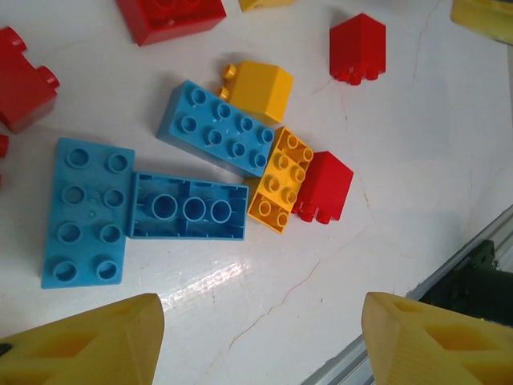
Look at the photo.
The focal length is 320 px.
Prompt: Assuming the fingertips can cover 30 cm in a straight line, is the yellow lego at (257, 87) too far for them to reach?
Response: no

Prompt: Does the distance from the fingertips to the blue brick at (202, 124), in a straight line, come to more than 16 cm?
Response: no

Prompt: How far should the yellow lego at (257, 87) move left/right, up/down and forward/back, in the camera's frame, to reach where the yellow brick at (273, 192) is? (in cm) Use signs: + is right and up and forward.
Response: (+1.0, -6.1, +1.0)

